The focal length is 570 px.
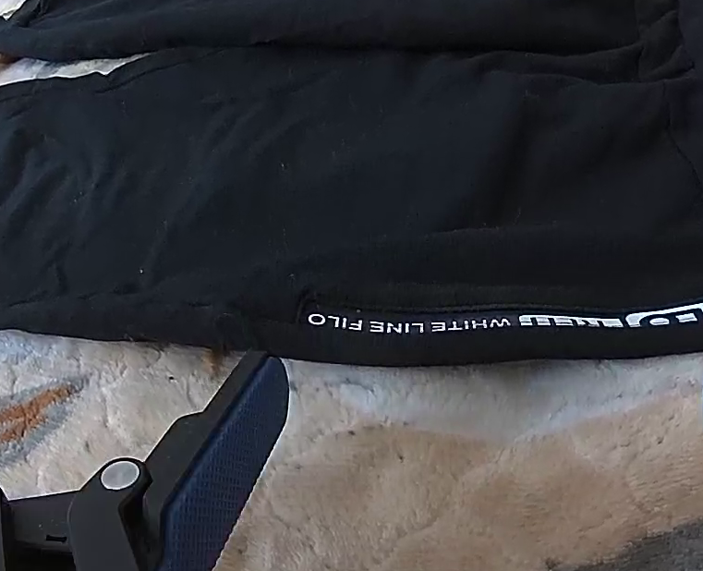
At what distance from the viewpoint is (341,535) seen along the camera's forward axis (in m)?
0.129

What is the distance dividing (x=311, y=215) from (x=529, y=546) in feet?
0.410

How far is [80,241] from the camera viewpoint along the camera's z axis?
0.676ft

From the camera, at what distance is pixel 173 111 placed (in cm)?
25.2

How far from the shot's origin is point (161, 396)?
0.530 ft

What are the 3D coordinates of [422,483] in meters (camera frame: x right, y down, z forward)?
(0.015, 0.049, 0.134)

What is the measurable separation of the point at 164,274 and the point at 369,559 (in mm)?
113

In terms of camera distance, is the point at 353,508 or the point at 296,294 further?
the point at 296,294

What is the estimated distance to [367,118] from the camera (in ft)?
0.740

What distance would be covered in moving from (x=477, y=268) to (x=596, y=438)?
0.061m

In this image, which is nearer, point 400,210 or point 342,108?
point 400,210

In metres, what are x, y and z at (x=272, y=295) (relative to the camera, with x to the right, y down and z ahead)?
(-0.023, 0.003, 0.165)

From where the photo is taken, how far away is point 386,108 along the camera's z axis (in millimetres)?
228

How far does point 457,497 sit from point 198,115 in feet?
0.648

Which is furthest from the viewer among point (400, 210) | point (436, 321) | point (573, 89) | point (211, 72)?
point (211, 72)

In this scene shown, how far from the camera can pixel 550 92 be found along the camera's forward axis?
21.5 cm

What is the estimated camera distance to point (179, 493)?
0.079 m

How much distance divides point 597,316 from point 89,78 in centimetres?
29.2

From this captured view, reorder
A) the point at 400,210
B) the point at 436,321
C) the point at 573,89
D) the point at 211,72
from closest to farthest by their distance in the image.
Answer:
the point at 436,321 < the point at 400,210 < the point at 573,89 < the point at 211,72

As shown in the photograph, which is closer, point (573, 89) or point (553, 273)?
point (553, 273)

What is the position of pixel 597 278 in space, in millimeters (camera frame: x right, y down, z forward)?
(73, -1, 158)

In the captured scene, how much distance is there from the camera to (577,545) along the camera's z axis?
0.118 m
